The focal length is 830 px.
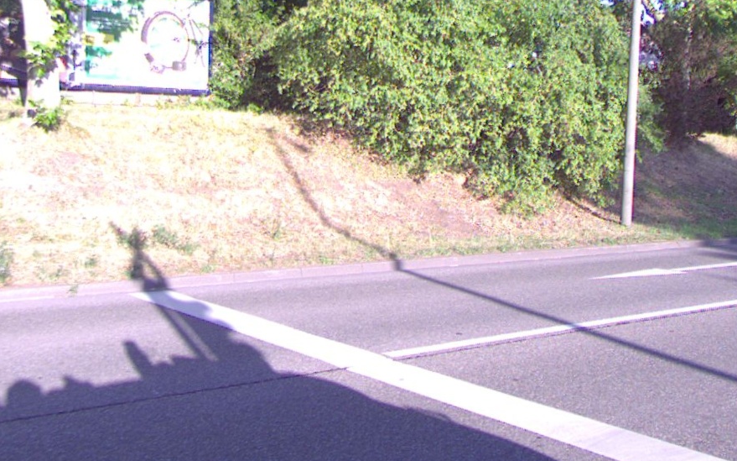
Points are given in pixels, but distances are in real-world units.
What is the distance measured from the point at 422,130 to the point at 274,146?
10.0ft

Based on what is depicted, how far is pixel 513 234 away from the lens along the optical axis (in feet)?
48.8

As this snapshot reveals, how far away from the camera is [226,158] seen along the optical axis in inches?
619

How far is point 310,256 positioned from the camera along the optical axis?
432 inches

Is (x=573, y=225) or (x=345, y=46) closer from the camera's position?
(x=573, y=225)

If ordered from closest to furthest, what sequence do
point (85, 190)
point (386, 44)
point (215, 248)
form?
point (215, 248)
point (85, 190)
point (386, 44)

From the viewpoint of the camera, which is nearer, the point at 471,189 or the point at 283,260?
the point at 283,260

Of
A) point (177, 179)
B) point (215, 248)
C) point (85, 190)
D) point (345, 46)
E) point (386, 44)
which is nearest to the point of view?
point (215, 248)

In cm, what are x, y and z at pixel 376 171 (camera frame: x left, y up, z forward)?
(-15, 117, 1722)

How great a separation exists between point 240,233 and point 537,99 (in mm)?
7301

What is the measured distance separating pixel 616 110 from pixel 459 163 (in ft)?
11.0

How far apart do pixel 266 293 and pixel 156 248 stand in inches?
80.7

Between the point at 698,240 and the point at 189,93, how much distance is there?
12812 millimetres

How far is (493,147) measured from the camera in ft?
56.8

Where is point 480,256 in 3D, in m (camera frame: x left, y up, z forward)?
(-1.64, -0.36, 12.75)

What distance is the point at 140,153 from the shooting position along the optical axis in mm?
14476

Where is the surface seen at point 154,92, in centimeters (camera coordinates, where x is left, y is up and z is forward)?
(566, 349, 2143)

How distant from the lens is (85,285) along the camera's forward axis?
8.79 metres

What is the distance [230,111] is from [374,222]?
5.86 metres

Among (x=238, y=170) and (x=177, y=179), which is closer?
(x=177, y=179)

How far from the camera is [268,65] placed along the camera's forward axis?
23146mm

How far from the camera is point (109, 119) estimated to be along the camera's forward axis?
15.9 m

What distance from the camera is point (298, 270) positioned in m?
10.6
